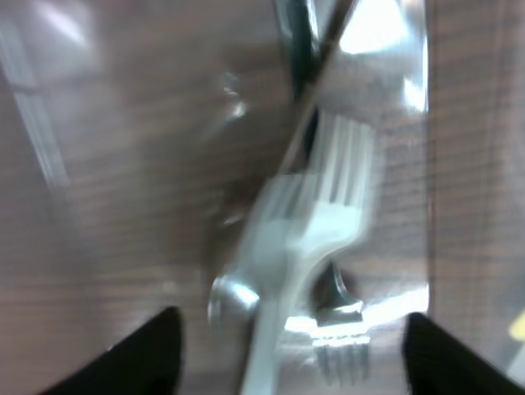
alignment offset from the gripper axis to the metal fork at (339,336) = Right 2.4 cm / down 7.2 cm.
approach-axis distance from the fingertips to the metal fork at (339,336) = 6.3 cm.
